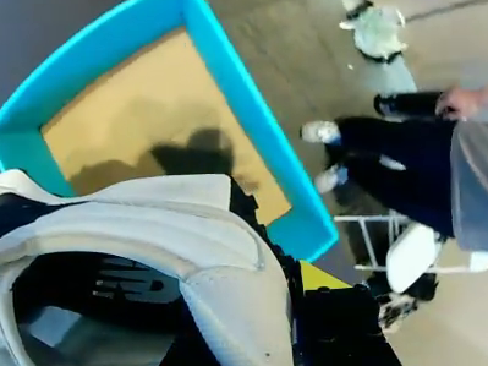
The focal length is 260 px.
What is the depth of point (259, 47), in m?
1.145
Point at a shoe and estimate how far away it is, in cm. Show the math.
Pixel: (317, 132)
Endpoints: (301, 132), (339, 132)
Apparent span = 339 - 301 = 38 px
Physical span ~ 19.1 cm
Depth = focal length * physical span / apparent span = 260 * 19.1 / 38 = 130.7 cm
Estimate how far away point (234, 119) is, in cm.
38.6
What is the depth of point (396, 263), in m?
1.108
